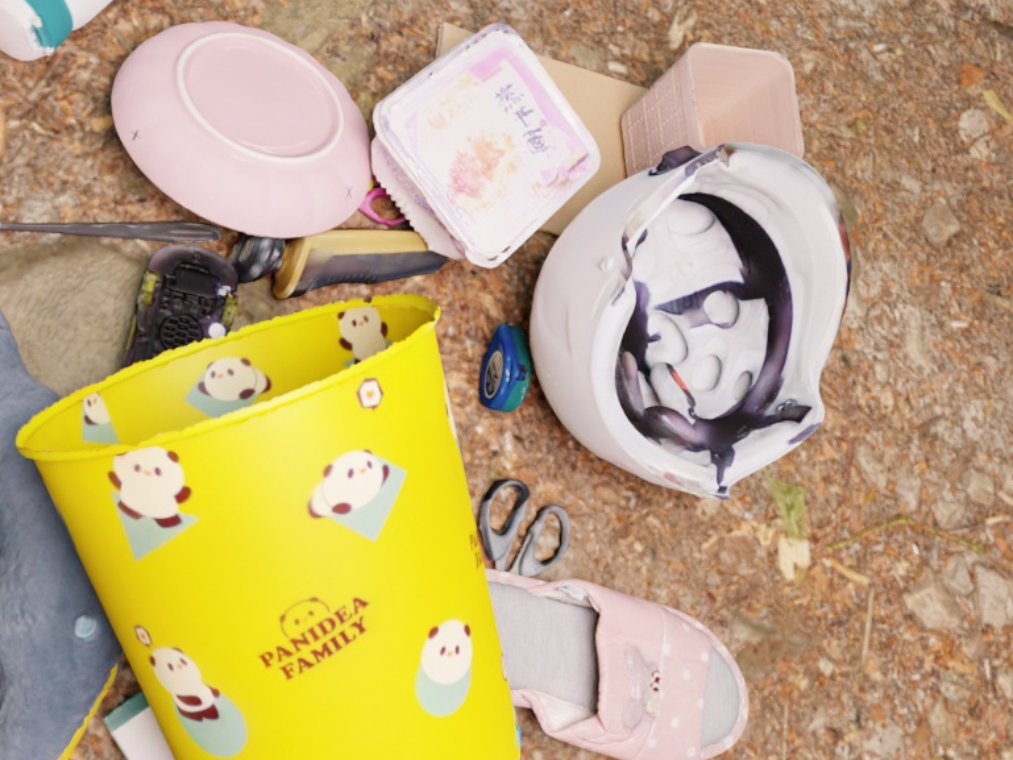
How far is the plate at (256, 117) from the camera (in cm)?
83.9
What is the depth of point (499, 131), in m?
0.842
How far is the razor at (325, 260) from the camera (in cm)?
86.0
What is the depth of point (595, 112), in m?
0.950
